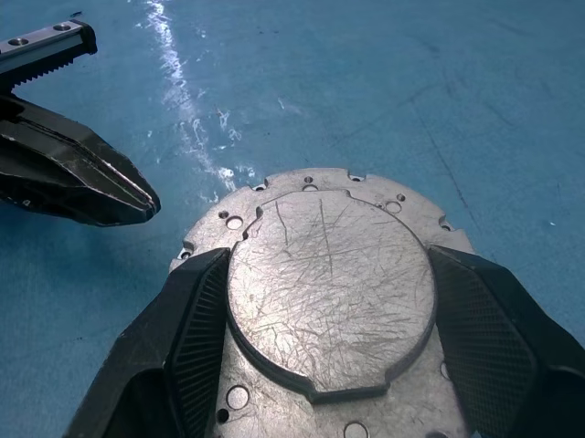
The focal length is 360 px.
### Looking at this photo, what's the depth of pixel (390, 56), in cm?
23.0

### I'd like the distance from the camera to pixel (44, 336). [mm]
135

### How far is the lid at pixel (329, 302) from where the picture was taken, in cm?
9.0

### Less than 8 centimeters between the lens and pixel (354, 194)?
no

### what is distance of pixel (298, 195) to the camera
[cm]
11.1

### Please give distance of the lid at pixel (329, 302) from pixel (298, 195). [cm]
3.6

